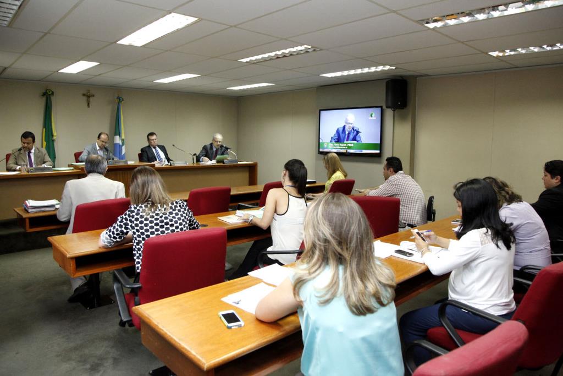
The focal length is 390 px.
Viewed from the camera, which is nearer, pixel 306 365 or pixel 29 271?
pixel 306 365

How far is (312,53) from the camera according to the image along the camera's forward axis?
197 inches

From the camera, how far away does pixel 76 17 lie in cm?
360

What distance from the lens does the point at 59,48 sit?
15.8 feet

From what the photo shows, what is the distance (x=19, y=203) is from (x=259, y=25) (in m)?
3.77

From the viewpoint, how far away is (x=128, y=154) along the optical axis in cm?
902

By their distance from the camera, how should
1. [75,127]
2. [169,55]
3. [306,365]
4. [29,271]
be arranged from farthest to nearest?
[75,127]
[169,55]
[29,271]
[306,365]

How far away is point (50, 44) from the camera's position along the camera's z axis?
4.61 m

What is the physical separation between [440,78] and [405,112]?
0.77 m

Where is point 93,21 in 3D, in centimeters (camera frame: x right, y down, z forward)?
(-178, -158, 369)

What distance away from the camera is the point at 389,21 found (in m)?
3.59

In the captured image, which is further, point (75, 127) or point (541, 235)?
point (75, 127)

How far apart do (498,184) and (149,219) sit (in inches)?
92.9

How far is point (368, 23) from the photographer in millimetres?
3654

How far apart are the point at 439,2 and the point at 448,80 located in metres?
3.77

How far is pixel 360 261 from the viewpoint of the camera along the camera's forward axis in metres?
1.32

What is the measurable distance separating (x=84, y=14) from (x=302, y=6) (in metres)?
1.96

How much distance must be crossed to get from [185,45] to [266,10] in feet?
5.50

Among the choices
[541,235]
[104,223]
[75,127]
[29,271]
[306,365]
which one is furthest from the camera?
[75,127]

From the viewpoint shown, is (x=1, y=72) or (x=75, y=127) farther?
(x=75, y=127)

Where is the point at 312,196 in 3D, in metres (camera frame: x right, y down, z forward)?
(0.39, 0.10, 4.86)

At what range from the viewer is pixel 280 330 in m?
1.47

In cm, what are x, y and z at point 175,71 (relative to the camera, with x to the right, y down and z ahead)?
(-177, -194, 650)
